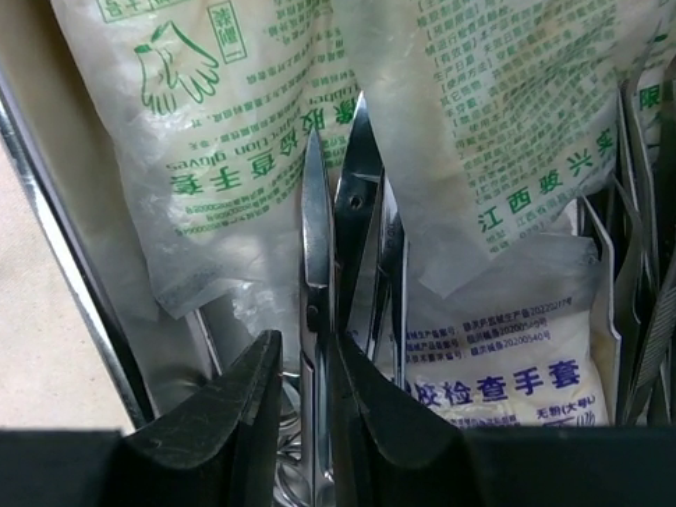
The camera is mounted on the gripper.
Give me the direct distance from the spot at (470, 245) to the spot at (187, 428).
a) 18.5 cm
b) 11.8 cm
c) 7.5 cm
d) 4.8 cm
Answer: c
how far past the spot at (187, 428) is the spot at (165, 304), depth-wise
a) 1.8 cm
b) 11.8 cm
c) 3.4 cm
d) 6.4 cm
Answer: d
Would you say the spot at (668, 174) lies more than 20 cm from where the camera is?
a) Yes
b) No
Answer: b
